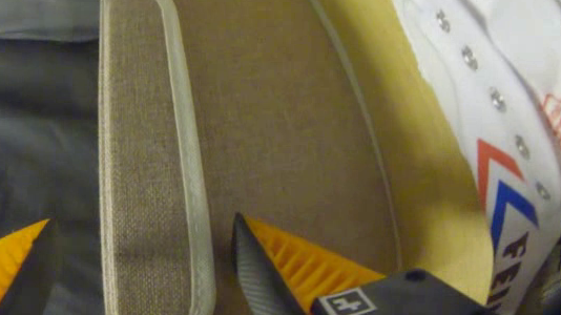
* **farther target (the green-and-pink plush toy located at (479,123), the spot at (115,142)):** not visible
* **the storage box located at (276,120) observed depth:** 0.19m
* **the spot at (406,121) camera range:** 0.21m
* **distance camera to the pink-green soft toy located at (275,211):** no pink-green soft toy in this image
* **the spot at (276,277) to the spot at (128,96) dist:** 0.12m
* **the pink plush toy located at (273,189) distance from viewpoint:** no pink plush toy in view
